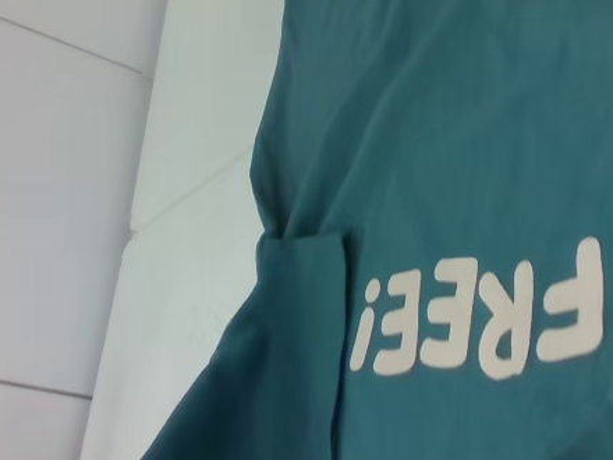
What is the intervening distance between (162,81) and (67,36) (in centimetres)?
13.8

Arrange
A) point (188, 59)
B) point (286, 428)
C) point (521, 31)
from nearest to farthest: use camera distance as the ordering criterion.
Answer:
point (521, 31) < point (286, 428) < point (188, 59)

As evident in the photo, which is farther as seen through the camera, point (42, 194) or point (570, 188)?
point (42, 194)

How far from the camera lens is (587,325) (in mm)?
318

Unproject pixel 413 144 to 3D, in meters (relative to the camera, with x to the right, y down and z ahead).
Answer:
(0.059, -0.047, 0.463)

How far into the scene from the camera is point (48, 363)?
91.6 cm

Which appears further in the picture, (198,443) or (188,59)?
(188,59)

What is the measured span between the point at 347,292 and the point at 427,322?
83 mm

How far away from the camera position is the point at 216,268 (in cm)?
68.0

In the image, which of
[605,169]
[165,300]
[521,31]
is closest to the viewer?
[605,169]

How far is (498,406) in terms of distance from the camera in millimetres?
349

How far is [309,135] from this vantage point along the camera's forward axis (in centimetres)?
57.7

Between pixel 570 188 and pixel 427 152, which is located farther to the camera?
pixel 427 152

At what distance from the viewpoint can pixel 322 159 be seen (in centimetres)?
54.3

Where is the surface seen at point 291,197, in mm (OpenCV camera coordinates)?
(-10, -22, 574)

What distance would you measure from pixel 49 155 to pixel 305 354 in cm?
58.4

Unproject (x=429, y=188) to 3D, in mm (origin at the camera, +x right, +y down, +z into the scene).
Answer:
(64, -21, 436)

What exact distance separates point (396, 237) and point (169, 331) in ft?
1.130

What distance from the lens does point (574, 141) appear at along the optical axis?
13.85 inches

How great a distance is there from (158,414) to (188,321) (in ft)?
0.274

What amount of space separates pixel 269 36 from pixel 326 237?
0.268m

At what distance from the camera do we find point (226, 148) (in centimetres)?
73.3

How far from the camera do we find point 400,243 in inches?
17.62
